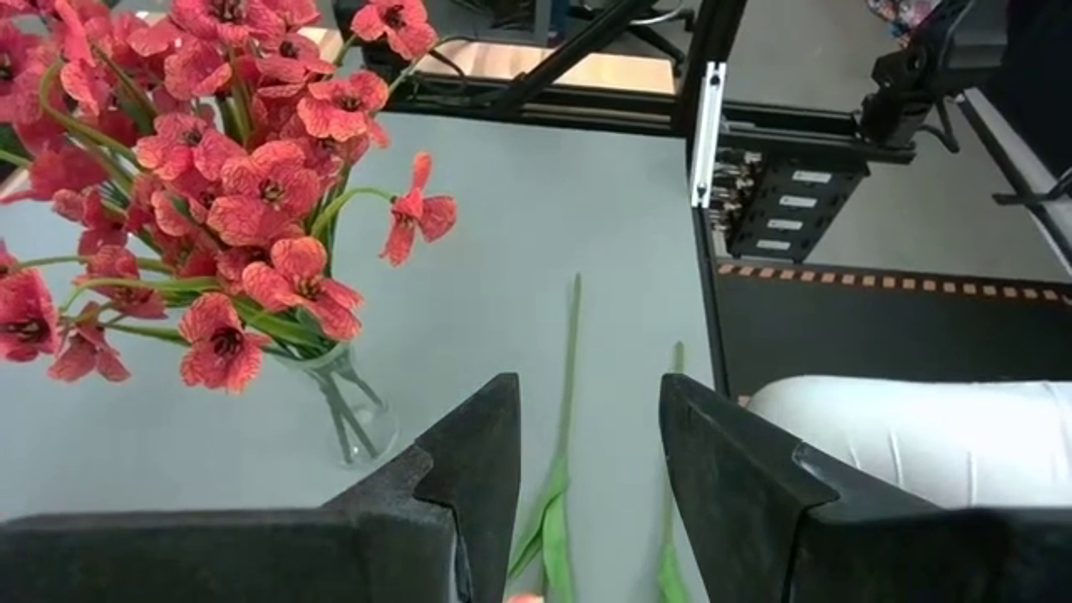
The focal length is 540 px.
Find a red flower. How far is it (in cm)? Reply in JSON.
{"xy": [221, 360], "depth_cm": 17.8}
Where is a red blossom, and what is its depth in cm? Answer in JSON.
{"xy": [422, 211], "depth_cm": 17.9}
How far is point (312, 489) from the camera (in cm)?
40.1
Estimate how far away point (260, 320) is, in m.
0.235
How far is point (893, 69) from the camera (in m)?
0.611
